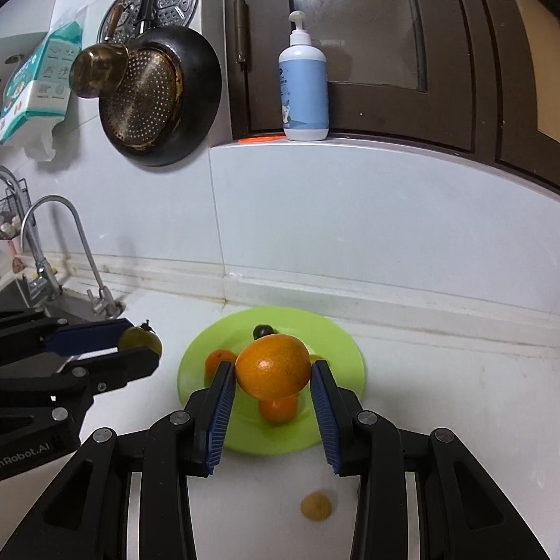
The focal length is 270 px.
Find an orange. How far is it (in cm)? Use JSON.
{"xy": [273, 373], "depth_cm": 10.7}
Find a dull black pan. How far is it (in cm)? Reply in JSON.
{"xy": [204, 86], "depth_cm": 23.8}
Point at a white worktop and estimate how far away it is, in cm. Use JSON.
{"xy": [463, 409], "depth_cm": 23.5}
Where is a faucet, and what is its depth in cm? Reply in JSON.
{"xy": [84, 241], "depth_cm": 35.5}
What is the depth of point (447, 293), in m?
0.322
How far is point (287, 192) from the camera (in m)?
0.319
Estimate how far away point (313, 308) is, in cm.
39.2
